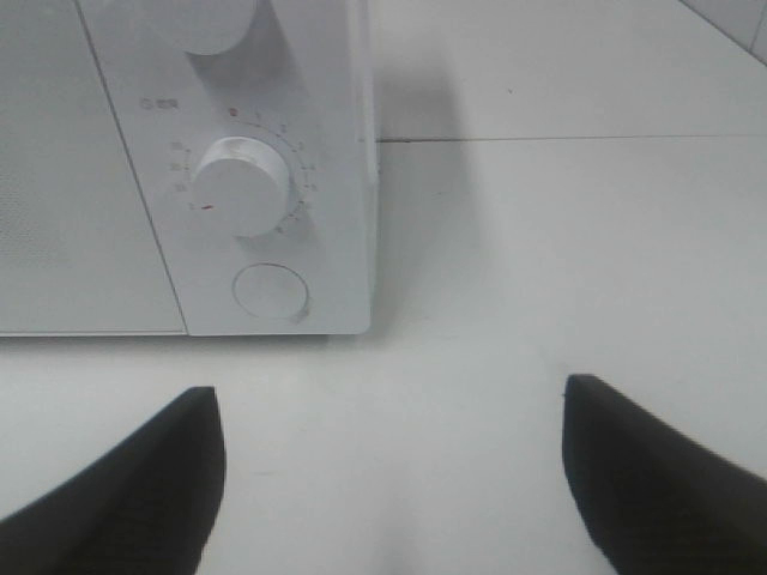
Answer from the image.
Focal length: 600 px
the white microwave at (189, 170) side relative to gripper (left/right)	left
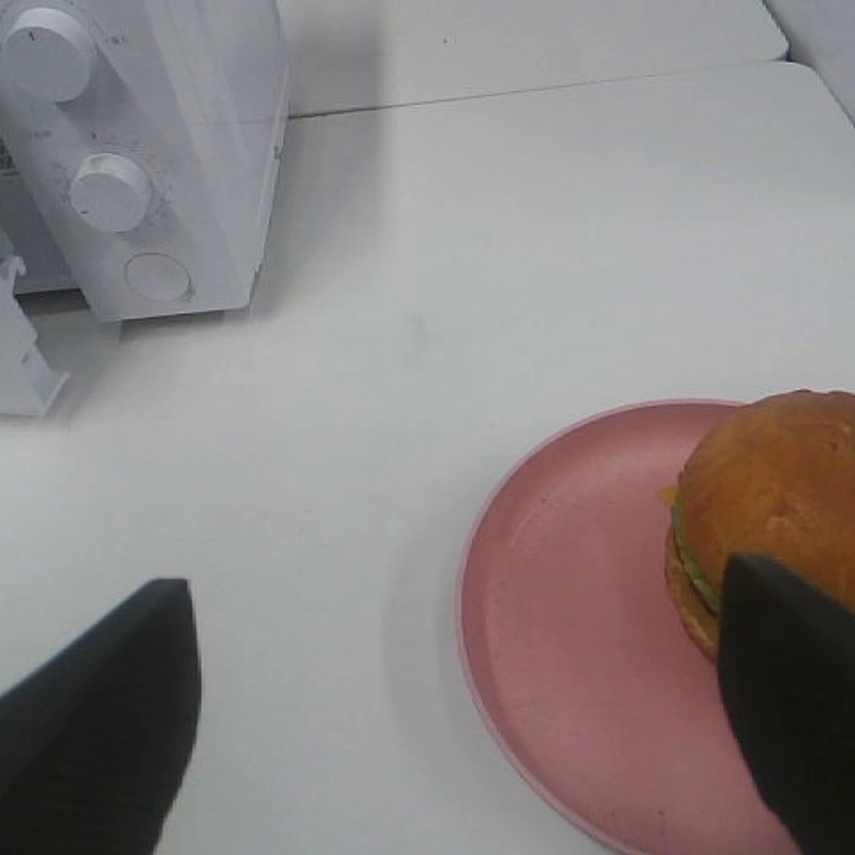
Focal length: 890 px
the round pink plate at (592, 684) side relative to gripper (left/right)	right
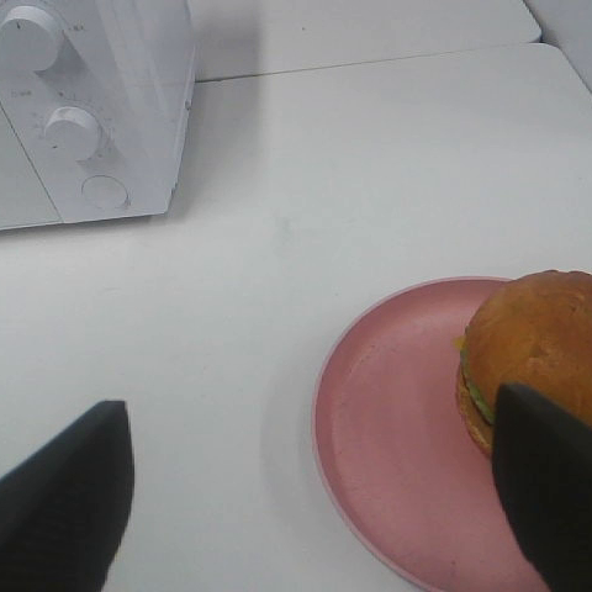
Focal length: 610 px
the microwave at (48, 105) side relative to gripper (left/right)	left
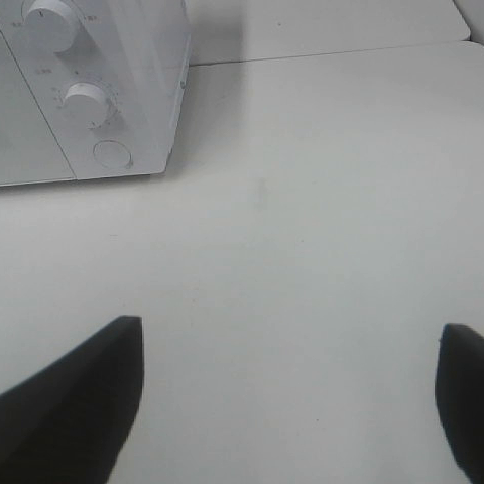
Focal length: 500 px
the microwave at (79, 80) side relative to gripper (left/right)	left
